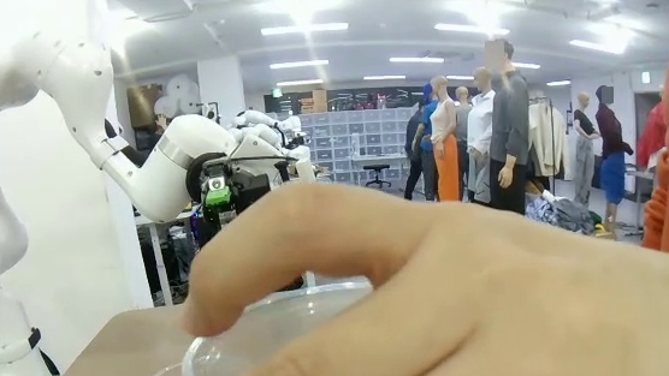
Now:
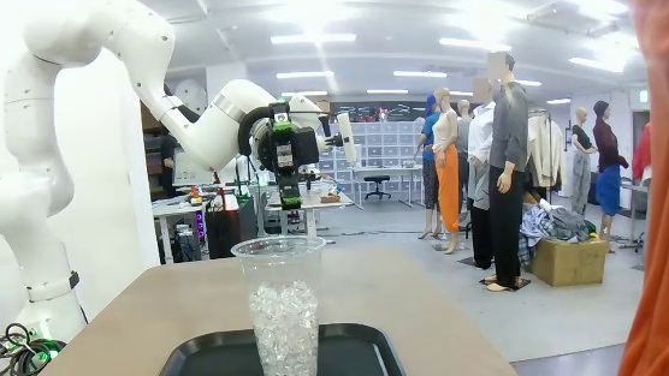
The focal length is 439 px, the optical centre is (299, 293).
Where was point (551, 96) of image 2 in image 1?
[551, 78]
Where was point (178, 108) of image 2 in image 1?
[122, 151]
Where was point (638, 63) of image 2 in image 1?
[639, 44]
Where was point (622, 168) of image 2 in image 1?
[627, 155]
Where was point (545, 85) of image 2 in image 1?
[544, 68]
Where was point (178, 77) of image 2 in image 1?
[170, 72]
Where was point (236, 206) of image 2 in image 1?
hidden
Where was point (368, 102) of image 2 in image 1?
[366, 88]
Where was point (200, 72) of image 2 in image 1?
[191, 67]
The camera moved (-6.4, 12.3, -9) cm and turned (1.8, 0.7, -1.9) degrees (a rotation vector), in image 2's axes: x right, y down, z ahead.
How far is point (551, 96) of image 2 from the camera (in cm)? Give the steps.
In image 1: (551, 78)
Lens distortion: too large to triangulate
Depth ≈ 537.6 cm
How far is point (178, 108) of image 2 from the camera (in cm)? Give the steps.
In image 1: (122, 151)
Lens distortion: too large to triangulate
Depth ≈ 71.1 cm
